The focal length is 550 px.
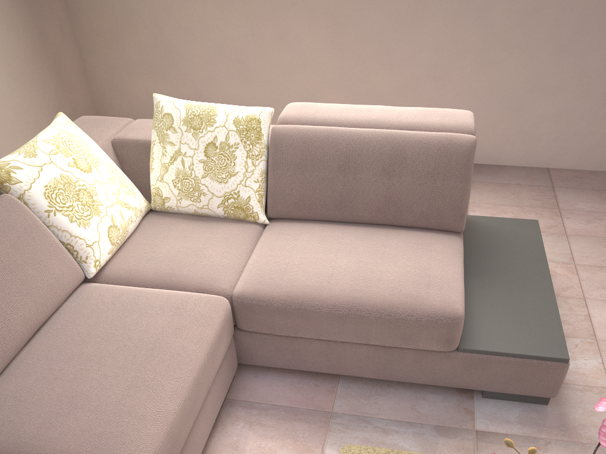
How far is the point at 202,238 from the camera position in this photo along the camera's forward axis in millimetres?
2192

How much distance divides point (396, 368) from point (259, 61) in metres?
2.45

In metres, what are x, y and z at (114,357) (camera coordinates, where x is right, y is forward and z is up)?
(-0.55, 1.59, -0.37)

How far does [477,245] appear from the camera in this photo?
2.42 metres

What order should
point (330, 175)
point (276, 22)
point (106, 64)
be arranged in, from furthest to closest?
point (106, 64)
point (276, 22)
point (330, 175)

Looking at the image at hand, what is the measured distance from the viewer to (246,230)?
2251 mm

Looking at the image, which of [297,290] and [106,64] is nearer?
[297,290]

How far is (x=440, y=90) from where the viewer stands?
3634mm

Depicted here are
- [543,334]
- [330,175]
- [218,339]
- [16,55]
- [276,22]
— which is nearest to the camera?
[218,339]

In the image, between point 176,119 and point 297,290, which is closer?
point 297,290

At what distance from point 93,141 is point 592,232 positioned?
2.43m

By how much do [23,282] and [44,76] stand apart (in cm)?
227

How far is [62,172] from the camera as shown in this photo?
2020mm

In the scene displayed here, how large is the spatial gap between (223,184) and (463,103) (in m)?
1.94

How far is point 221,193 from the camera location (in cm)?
229

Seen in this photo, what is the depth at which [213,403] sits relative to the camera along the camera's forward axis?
1762 mm

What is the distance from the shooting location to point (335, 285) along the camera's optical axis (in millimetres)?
1896

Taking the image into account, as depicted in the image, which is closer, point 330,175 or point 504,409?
point 504,409

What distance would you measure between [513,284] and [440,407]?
59 centimetres

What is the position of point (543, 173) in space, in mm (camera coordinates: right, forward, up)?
(1494, 3621, 323)

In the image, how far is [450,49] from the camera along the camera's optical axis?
3.53 meters

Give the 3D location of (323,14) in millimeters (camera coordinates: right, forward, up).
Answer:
(122, 3595, 1164)

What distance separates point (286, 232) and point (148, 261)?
1.74 ft
